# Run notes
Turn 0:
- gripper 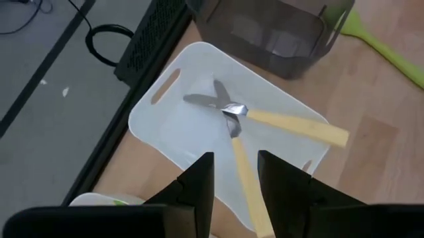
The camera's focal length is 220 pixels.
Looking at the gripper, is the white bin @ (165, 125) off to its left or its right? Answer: left
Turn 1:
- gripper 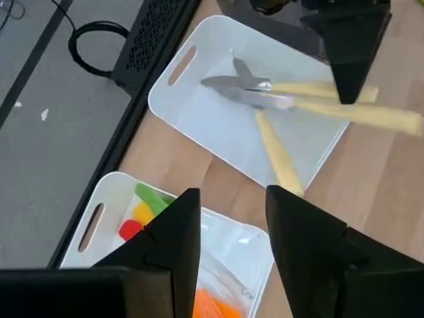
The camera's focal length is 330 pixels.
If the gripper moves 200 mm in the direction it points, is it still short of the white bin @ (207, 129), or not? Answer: Yes
